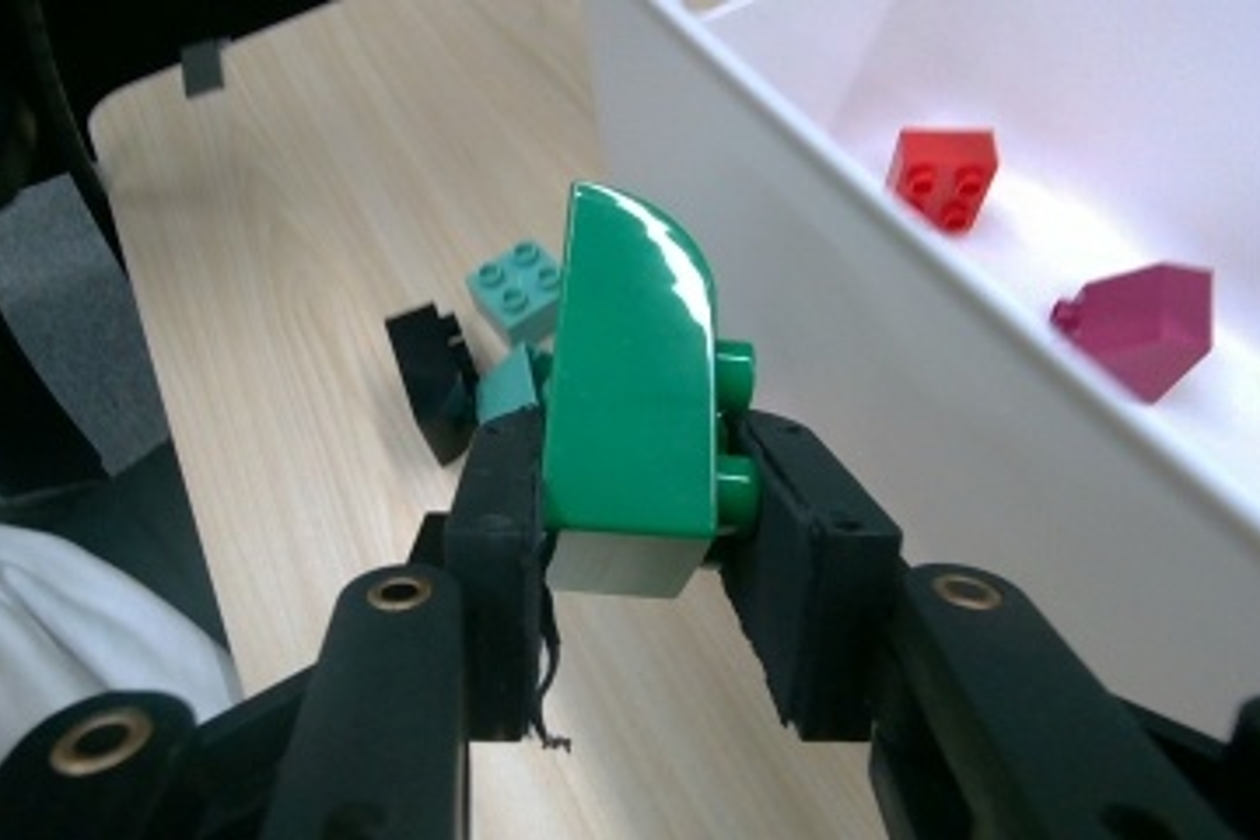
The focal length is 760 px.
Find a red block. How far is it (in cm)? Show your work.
Location: (943, 166)
Edges: (895, 161), (990, 187)
Span in the image = √((990 − 895)² + (187 − 161)²) = 98 px
Actual span ≈ 3.3 cm
Distance from the camera = focal length × actual span ÷ span in the image = 760 × 3.3 ÷ 98 = 25.6 cm
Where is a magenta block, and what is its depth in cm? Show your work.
Location: (1139, 320)
Edges: (1112, 278), (1194, 359)
Span in the image = √((1194 − 1112)² + (359 − 278)²) = 115 px
Actual span ≈ 3.5 cm
Distance from the camera = focal length × actual span ÷ span in the image = 760 × 3.5 ÷ 115 = 23.1 cm
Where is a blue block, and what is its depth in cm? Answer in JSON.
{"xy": [516, 281], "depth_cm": 28.7}
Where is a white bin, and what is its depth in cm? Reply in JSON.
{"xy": [1128, 505], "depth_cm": 10.3}
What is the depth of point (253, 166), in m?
0.368
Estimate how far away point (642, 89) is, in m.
0.181
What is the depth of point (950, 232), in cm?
28.6
